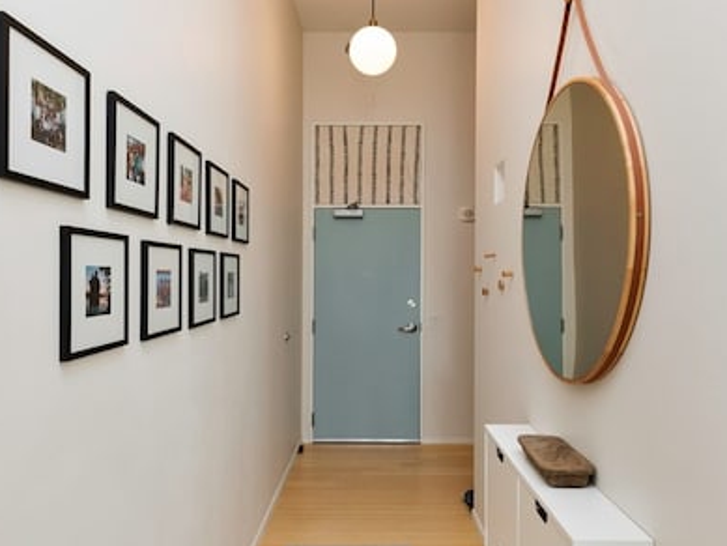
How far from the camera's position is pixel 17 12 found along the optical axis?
38.4 inches

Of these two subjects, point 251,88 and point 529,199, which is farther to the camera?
point 251,88

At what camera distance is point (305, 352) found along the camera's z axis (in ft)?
16.0

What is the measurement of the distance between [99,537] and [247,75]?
2103 millimetres

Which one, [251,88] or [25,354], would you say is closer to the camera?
[25,354]

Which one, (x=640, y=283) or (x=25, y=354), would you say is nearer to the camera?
(x=25, y=354)

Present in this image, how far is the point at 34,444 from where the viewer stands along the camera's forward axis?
1.04 meters

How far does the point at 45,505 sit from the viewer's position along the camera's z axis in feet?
3.53

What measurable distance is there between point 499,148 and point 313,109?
2.48 meters

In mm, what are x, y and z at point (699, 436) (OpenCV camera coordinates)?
(617, 300, 1104)

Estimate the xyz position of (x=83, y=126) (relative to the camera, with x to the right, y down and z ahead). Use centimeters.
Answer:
(-55, -29, 119)

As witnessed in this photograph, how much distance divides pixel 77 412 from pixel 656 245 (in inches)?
48.7

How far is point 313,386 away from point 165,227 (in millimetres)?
3369

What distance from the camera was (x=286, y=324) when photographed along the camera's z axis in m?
4.08

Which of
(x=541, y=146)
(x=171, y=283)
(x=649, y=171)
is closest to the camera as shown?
(x=649, y=171)

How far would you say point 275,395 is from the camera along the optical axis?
3.61 m

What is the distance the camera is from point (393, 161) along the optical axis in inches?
192

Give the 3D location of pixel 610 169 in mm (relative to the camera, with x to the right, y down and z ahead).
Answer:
(592, -249, 1447)

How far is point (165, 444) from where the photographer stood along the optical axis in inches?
65.5

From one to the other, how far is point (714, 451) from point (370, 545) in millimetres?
2292

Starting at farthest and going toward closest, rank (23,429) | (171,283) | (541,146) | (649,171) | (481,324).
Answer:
(481,324)
(541,146)
(171,283)
(649,171)
(23,429)

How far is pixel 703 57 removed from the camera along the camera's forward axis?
109cm

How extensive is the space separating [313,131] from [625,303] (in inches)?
151
